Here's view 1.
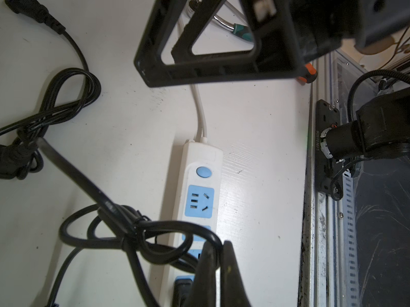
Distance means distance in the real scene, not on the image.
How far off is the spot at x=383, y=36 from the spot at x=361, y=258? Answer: 17.0in
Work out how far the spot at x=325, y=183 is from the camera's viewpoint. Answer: 12.4in
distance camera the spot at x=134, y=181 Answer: 8.4in
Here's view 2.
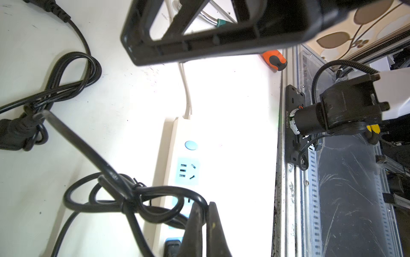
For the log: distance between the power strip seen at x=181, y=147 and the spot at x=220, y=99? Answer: 5.2in
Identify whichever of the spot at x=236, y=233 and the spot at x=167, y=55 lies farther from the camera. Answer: the spot at x=236, y=233
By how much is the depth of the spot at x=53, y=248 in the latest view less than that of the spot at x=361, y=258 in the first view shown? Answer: 6.8in
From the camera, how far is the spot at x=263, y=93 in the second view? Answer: 13.6in
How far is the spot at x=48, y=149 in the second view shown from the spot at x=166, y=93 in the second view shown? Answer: 6.1in
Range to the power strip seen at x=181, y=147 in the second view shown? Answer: 7.9in
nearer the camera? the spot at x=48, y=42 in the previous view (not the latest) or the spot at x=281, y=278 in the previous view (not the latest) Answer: the spot at x=48, y=42 in the previous view (not the latest)
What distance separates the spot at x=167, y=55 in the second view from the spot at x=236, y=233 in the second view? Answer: 10.6in
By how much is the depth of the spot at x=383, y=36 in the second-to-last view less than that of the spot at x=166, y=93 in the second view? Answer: 7.1in
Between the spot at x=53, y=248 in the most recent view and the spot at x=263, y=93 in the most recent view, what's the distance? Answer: 16.0in
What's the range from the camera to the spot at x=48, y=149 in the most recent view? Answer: 6.3in
